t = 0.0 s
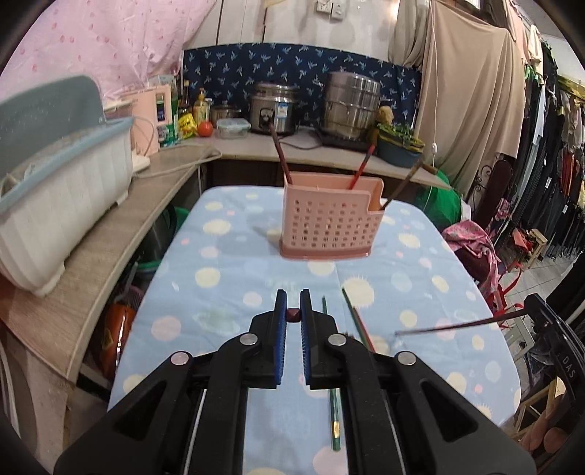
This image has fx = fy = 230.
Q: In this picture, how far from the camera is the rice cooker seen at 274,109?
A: 91.5 centimeters from the camera.
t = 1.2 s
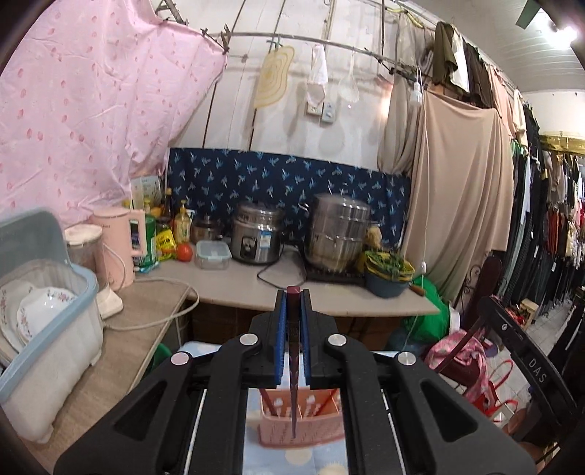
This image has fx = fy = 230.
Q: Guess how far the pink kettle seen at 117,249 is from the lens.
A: It's roughly 53.0 centimeters from the lens.
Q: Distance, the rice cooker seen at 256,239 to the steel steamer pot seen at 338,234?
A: I'd say 35.3 centimeters.
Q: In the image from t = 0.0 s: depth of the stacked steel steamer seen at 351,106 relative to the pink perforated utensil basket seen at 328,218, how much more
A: Depth difference is 46.9 centimeters.
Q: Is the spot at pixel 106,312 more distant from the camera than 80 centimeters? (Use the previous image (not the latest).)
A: No
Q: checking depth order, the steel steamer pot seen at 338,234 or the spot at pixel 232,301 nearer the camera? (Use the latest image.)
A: The spot at pixel 232,301 is nearer.
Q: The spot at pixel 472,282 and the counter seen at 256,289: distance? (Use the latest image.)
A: I'd say 141.0 centimeters.
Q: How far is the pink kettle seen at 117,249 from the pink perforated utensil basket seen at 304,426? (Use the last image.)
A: Estimated: 66.7 centimeters.
